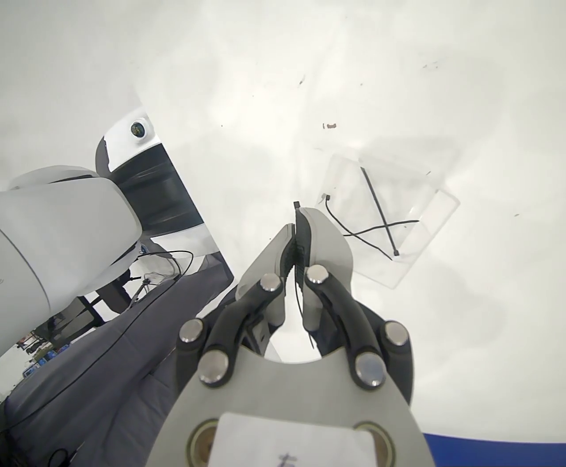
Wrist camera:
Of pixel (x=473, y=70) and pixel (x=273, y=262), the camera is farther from pixel (x=473, y=70).
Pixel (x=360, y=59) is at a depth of 6.0 in.
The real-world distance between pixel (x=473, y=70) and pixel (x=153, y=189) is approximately 35.4 in.
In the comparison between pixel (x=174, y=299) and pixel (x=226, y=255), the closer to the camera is pixel (x=226, y=255).
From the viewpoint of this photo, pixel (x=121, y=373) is 18.8 in away.
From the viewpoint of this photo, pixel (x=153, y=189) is 30.5 in away.
